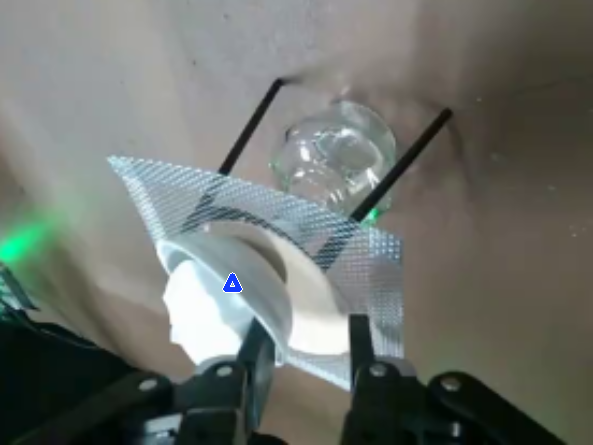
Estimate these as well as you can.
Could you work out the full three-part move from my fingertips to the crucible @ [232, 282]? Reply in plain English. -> Go 2.7 cm left, 2.3 cm up and 1.1 cm back.
